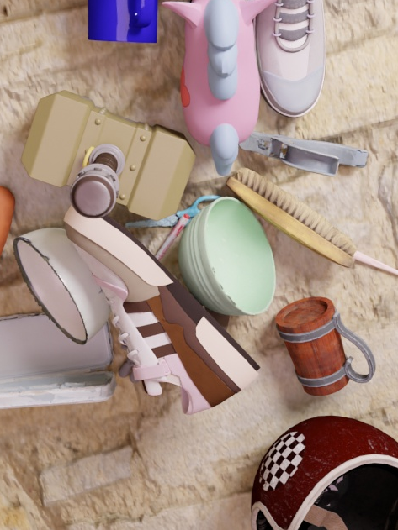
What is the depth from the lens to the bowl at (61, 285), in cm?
94.9
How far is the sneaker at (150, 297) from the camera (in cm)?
88.6
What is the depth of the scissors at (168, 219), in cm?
99.8
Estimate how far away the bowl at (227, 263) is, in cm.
95.6
